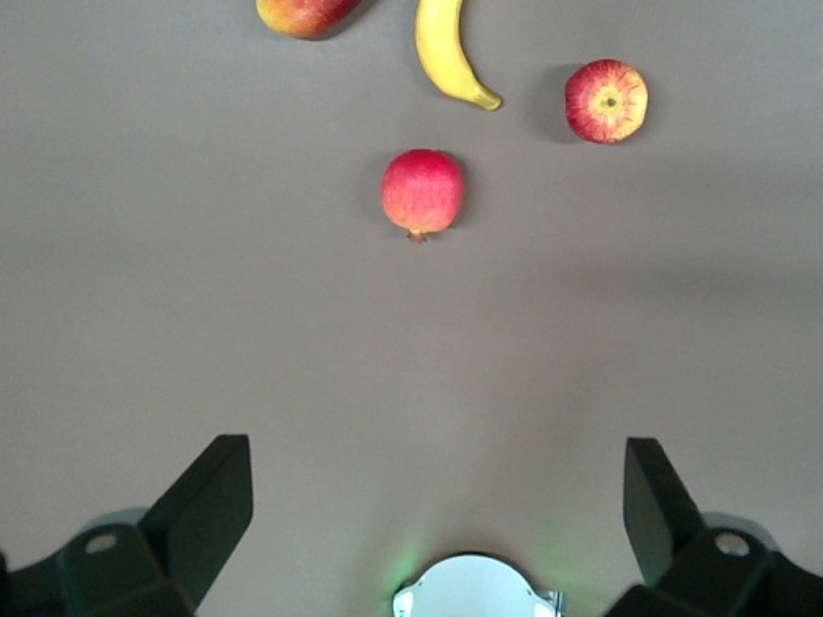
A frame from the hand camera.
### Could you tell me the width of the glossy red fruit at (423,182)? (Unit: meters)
Roughly 0.07 meters.

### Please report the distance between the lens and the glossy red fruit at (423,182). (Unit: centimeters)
Roughly 57 centimeters.

